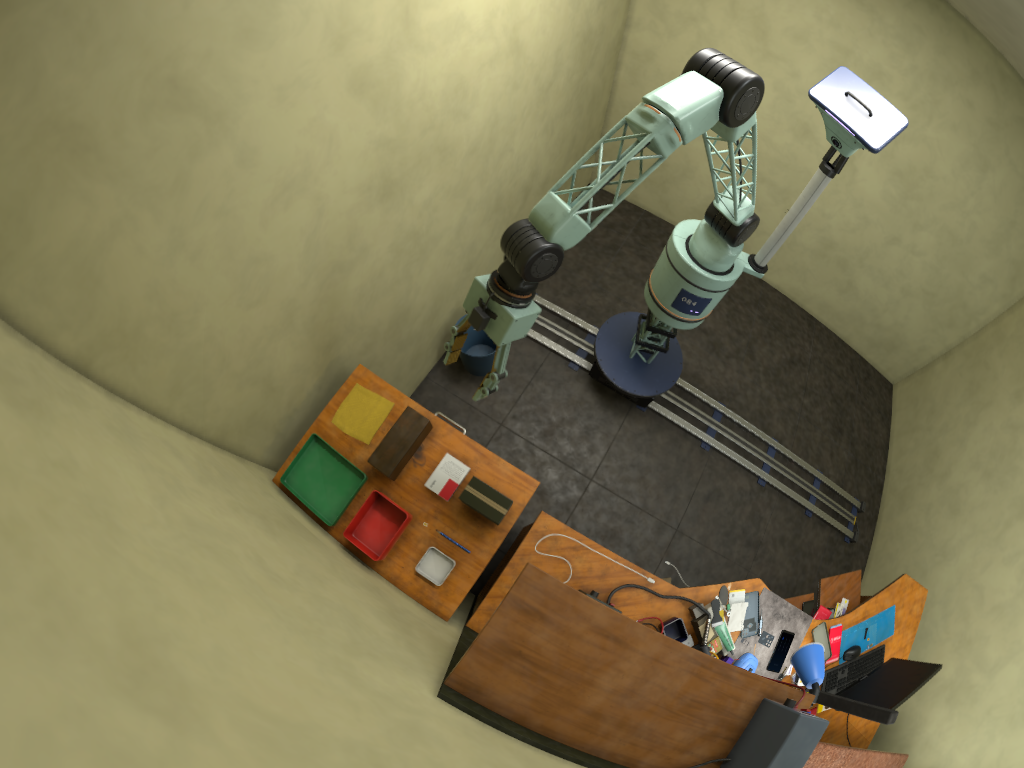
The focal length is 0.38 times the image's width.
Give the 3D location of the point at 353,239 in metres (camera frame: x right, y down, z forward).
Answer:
(-0.471, -0.430, 1.053)

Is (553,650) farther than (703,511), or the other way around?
(703,511)

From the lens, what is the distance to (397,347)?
1677 mm

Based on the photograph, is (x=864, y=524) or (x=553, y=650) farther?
(x=864, y=524)

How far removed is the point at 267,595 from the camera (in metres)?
0.46

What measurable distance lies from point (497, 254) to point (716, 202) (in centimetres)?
133.0

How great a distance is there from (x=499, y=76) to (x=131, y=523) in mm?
1585

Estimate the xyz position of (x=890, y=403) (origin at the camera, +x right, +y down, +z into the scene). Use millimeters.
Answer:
(3177, 164, 2216)

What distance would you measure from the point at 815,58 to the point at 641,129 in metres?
2.03

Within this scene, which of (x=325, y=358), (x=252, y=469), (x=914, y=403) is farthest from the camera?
(x=914, y=403)

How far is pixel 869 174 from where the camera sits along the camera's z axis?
139.6cm

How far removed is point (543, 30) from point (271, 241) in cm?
130.8

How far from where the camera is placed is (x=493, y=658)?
559 mm

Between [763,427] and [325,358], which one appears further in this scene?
[763,427]

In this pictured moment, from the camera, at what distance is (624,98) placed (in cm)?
205.8

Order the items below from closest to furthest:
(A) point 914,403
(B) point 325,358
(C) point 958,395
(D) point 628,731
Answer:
(D) point 628,731 < (B) point 325,358 < (C) point 958,395 < (A) point 914,403

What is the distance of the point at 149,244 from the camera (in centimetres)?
48.8

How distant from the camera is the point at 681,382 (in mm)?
2149

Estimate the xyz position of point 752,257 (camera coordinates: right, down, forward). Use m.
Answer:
(0.888, -0.467, 1.215)

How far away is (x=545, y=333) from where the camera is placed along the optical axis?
2.28 m

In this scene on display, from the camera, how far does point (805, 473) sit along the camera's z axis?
1.99 metres

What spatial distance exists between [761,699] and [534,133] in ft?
7.18

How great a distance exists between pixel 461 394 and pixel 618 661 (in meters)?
1.68
